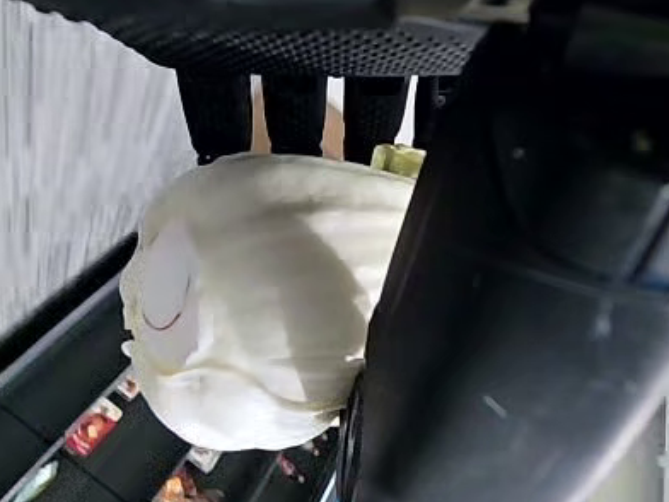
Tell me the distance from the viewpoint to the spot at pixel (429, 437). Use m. It's about 0.066 m away.
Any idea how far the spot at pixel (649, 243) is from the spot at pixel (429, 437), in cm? Somewhere around 3.5 cm.
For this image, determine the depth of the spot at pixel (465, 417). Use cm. About 6.3 cm.
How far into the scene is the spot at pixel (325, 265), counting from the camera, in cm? About 9.7 cm from the camera.
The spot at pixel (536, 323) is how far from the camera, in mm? Approximately 55 mm.
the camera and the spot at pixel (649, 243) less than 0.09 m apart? Yes
